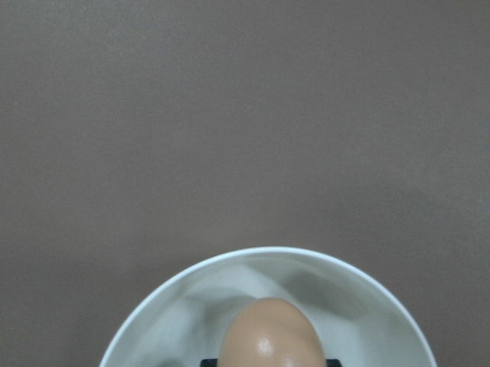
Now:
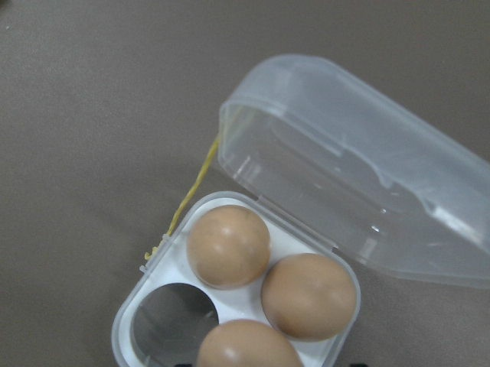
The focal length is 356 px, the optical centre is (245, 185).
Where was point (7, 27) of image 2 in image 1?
out of view
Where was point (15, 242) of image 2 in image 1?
out of view
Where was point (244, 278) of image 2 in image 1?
out of view
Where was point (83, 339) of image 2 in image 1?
out of view
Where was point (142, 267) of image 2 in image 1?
out of view
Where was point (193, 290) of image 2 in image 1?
out of view
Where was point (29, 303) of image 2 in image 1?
out of view
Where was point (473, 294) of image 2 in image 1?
out of view
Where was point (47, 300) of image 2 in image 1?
out of view
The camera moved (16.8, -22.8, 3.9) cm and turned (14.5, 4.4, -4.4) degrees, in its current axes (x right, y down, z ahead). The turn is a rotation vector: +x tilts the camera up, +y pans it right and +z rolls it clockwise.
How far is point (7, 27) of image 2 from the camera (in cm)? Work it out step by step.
In image 1: out of view, so can't triangulate
Depth by eye ≈ 23.8 cm
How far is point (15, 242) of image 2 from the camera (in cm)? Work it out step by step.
In image 1: out of view, so can't triangulate
Depth by eye ≈ 20.1 cm
